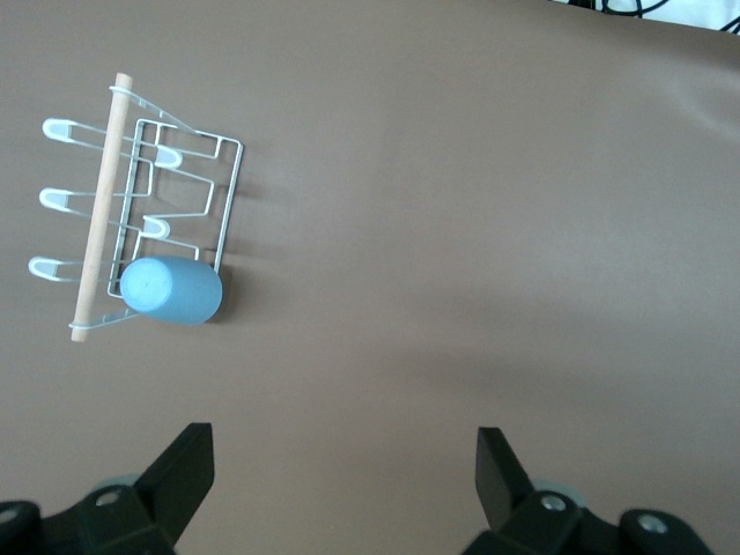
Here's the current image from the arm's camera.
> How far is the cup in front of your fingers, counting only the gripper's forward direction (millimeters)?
275 millimeters
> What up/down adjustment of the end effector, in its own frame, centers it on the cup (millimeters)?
29 millimeters up
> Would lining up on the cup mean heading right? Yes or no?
no
